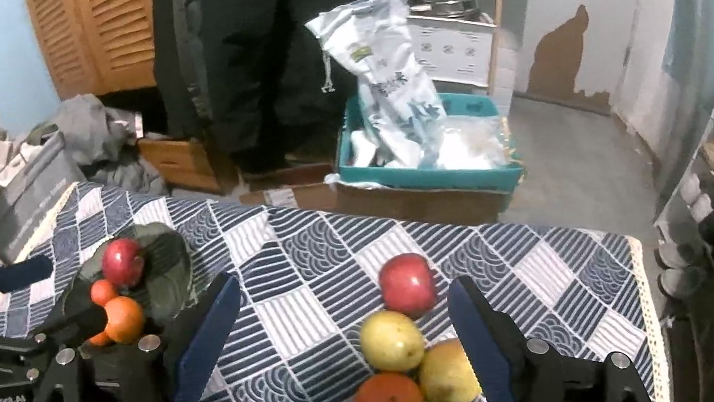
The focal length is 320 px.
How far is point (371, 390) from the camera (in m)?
0.255
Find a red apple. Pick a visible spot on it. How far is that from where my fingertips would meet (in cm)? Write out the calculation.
Where the fingertips would meet: pixel (345, 284), depth ≈ 12.9 cm
Red apple: pixel (408, 284), depth ≈ 31.8 cm
Ahead = object depth - fingertip depth = 31.8 - 12.9 = 18.9 cm
Right of the fingertips ≈ 6.7 cm
Down from the fingertips ≈ 5.4 cm
Straight-line distance = √(ahead² + right² + down²) = √(18.9² + 6.7² + 5.4²) = 20.8 cm
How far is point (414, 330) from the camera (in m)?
0.284
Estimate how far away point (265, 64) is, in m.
0.617
